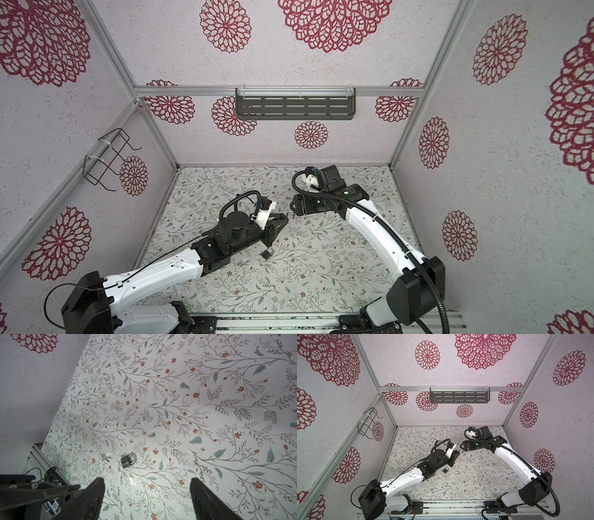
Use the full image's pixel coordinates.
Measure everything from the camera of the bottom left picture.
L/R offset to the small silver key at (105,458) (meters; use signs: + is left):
0.154
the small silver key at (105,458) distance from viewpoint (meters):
0.388
